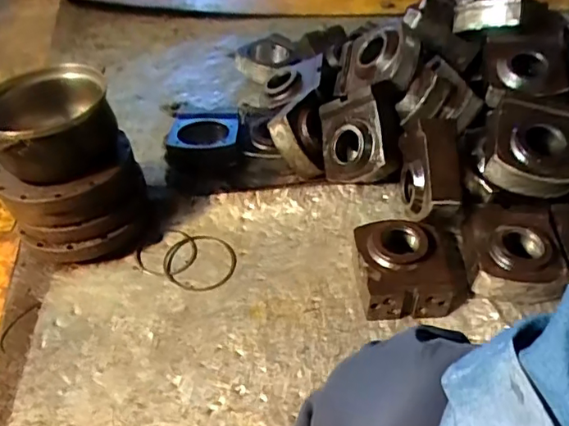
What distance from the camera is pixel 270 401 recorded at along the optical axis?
0.82 m

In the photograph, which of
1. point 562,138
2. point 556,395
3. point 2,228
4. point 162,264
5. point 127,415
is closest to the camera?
point 556,395

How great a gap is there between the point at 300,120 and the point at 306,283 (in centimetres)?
30.3

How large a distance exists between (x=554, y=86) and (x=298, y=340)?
68.5 cm

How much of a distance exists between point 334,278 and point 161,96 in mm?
692

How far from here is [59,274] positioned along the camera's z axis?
991 mm

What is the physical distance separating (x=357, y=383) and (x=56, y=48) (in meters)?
1.65

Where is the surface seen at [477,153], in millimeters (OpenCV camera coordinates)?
(336, -104, 978)

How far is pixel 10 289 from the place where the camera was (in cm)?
100.8

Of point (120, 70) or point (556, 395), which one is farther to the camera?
point (120, 70)

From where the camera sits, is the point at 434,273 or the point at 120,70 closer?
the point at 434,273

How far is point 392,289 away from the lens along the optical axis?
0.87m

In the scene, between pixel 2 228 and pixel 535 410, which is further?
pixel 2 228

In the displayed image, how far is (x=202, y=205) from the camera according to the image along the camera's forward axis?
1074mm

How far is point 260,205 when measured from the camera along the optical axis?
104.9cm

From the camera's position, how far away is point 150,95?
1.42 meters

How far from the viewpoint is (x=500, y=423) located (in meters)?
0.26

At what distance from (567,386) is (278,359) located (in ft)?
2.13

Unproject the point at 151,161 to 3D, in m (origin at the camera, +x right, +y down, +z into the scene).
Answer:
(-0.301, -0.116, 1.271)

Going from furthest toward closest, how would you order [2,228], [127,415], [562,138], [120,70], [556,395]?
[120,70]
[2,228]
[562,138]
[127,415]
[556,395]

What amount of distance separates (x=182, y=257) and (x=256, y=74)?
527mm

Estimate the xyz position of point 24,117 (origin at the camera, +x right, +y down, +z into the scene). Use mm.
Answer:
(-512, -188, 1106)

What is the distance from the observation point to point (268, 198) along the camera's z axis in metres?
1.04
